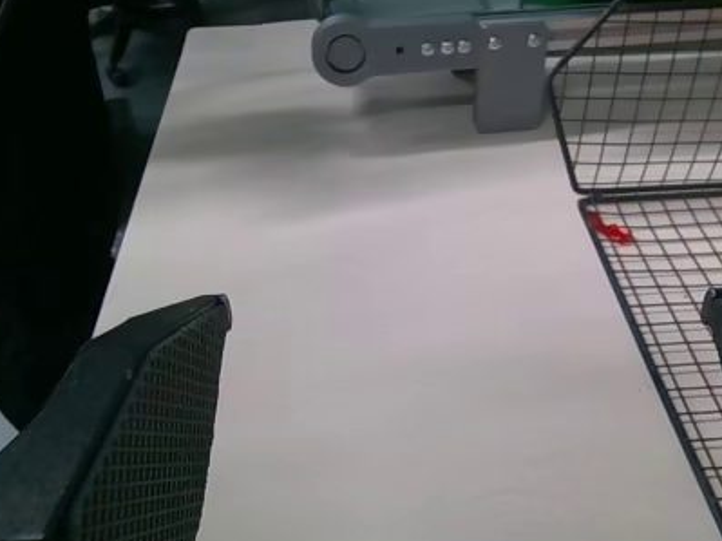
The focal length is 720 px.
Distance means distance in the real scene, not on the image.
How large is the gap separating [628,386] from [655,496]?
51mm

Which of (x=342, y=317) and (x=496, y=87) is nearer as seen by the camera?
(x=342, y=317)

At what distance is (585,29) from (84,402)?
0.412 meters

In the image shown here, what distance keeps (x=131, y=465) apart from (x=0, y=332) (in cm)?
87.7

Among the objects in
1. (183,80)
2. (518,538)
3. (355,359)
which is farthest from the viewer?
(183,80)

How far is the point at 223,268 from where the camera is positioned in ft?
1.155

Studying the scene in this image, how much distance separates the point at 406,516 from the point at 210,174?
9.97 inches

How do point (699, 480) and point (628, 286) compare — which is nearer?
point (699, 480)

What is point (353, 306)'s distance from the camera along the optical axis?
0.323 meters

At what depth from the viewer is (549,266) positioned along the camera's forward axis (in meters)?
0.338

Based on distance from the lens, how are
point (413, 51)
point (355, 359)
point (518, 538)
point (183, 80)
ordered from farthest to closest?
point (183, 80), point (413, 51), point (355, 359), point (518, 538)

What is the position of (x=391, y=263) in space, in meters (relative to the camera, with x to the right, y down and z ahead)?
(0.016, -0.003, 0.346)

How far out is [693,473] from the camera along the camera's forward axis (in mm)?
242

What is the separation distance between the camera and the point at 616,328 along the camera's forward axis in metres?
0.302

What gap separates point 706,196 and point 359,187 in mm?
191

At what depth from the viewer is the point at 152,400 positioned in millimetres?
73

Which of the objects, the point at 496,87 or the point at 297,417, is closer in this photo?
the point at 297,417

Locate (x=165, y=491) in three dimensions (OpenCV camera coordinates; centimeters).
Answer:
(-2.0, 2.3, 7.5)

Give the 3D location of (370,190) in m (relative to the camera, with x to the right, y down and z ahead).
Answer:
(0.006, -0.044, 0.398)

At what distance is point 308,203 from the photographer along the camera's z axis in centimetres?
39.4

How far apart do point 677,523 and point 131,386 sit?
21.4 cm

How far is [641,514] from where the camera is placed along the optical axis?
0.232 meters

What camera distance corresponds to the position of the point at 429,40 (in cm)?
40.7
